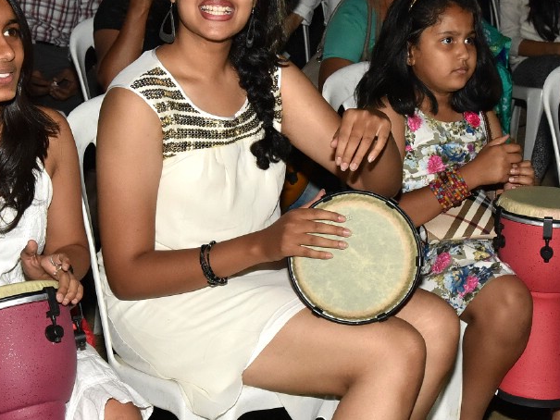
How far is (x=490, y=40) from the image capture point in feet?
13.2

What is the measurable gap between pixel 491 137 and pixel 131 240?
1.27 metres

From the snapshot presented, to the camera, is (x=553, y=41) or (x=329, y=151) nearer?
(x=329, y=151)

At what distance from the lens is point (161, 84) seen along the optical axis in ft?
8.02

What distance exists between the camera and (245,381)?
2.36 meters

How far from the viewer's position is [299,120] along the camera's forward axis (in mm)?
2675

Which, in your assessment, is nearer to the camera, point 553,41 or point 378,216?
point 378,216

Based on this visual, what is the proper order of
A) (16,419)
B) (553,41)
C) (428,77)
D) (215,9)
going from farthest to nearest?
(553,41)
(428,77)
(215,9)
(16,419)

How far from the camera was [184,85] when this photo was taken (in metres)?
2.49

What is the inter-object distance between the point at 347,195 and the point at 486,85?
1039 millimetres

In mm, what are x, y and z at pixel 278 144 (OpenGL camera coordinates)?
(-4, 158, -2617)

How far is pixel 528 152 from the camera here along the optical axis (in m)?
4.61

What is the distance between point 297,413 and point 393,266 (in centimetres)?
42

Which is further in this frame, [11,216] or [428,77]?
[428,77]

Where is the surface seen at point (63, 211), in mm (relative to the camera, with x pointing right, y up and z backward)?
(-483, -3, -2431)

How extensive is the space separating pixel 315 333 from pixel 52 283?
580 millimetres

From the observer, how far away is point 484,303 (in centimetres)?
274

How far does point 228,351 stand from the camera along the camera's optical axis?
2335 mm

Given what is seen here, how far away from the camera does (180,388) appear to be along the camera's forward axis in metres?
2.38

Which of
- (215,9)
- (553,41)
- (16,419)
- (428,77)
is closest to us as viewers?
(16,419)

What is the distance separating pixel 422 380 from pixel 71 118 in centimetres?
109

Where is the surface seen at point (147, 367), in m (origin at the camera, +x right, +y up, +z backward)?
(-0.30, -0.36, -2.48)

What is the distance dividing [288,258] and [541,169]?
2.45 m
